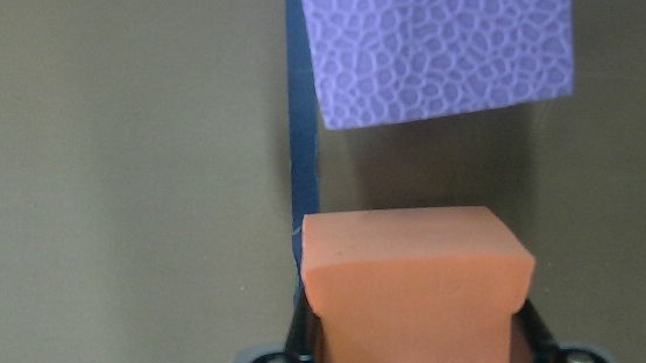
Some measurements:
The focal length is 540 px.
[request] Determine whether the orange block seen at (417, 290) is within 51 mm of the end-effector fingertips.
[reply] yes
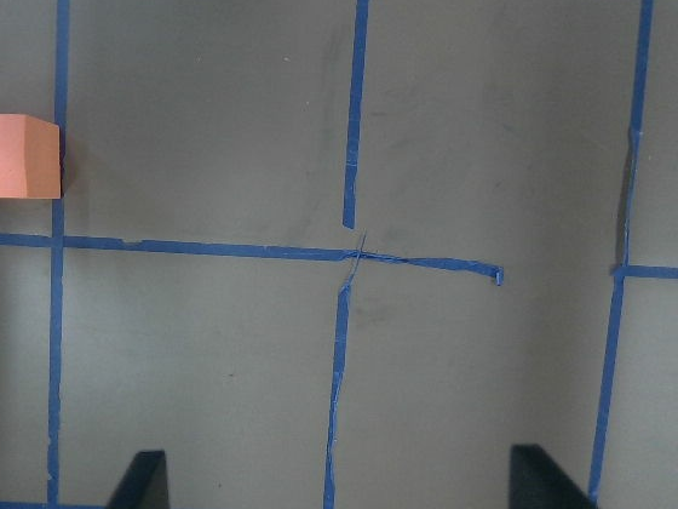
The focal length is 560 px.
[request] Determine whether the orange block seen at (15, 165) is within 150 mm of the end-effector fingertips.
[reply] no
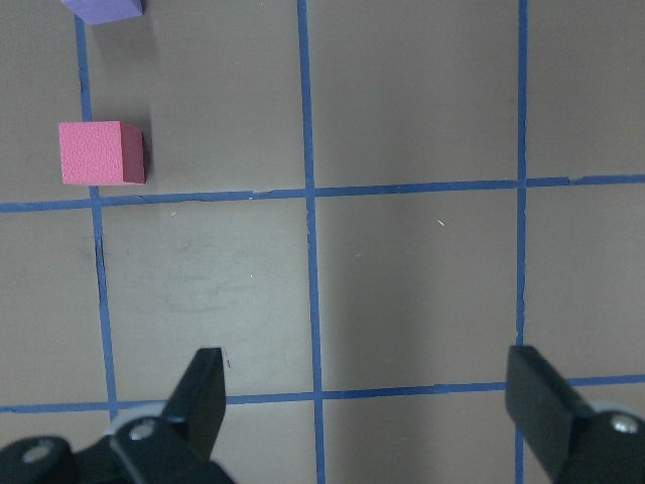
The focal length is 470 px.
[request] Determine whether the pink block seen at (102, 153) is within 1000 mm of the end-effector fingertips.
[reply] yes
